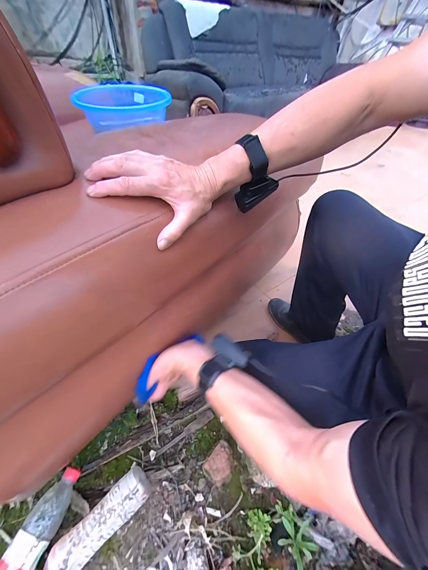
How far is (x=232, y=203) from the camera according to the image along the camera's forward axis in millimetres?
391

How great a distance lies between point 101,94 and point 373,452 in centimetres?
118.7

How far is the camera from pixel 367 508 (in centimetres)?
15.5

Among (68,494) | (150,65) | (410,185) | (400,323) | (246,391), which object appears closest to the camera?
(400,323)

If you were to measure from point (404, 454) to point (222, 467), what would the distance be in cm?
47.4

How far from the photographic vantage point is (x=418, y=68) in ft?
0.77

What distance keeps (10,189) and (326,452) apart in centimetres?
42.8

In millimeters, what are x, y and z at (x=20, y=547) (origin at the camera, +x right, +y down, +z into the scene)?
(-356, 481, 410)

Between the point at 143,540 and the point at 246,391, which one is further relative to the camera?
the point at 143,540

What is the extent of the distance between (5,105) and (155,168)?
15.0cm

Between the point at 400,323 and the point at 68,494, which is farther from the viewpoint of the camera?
the point at 68,494

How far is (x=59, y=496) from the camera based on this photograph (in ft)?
1.52

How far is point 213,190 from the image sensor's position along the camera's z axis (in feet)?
1.05

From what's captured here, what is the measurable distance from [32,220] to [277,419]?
388 millimetres

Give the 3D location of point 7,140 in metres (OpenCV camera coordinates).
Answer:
(-0.207, -0.145, 0.223)

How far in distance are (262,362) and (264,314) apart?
1.699ft

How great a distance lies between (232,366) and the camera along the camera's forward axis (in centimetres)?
36.6

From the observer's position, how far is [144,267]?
0.30 meters

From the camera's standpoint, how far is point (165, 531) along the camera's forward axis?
46.0 centimetres

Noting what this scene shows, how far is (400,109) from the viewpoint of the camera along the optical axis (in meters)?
0.27

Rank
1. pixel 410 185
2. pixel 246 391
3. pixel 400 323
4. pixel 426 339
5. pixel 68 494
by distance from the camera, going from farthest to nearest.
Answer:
pixel 410 185
pixel 68 494
pixel 246 391
pixel 400 323
pixel 426 339

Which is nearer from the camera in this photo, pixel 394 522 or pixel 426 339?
pixel 394 522

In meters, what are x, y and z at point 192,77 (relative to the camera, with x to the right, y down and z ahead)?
(-0.158, -1.501, 1.615)
